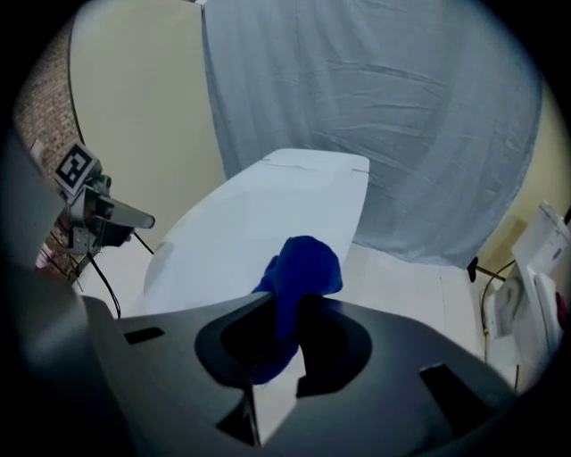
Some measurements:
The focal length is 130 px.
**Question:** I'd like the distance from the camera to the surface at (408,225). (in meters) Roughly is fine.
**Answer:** About 0.54 m

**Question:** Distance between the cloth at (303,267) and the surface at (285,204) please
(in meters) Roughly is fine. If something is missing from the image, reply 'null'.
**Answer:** About 0.20 m

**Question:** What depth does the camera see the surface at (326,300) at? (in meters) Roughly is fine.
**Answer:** About 0.08 m

